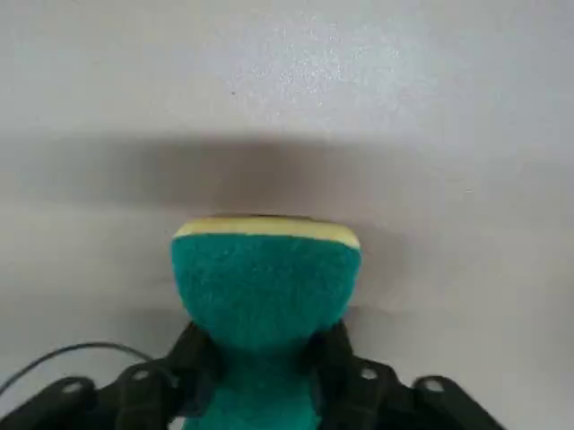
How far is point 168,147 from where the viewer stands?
14.1cm

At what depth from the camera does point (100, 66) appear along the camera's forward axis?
13.2cm

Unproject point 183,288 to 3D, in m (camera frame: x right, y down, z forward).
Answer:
(-0.038, 0.025, 0.122)

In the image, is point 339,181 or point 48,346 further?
point 48,346

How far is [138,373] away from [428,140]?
0.433 ft

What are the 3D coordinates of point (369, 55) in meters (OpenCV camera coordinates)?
(0.031, -0.062, 0.132)

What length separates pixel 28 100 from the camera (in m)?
0.136

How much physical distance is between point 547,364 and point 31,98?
26.0 centimetres

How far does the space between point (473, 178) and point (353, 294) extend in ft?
0.235

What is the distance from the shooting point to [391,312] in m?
0.161

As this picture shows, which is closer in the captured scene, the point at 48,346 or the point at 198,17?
the point at 198,17

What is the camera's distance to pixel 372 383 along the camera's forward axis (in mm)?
94

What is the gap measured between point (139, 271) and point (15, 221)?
56mm

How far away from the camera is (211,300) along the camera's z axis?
0.121 meters

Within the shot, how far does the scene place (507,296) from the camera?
159mm

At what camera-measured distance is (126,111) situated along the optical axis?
137mm

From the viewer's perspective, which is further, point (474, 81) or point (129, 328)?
point (129, 328)

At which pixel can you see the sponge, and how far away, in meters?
(265, 277), 0.120 meters
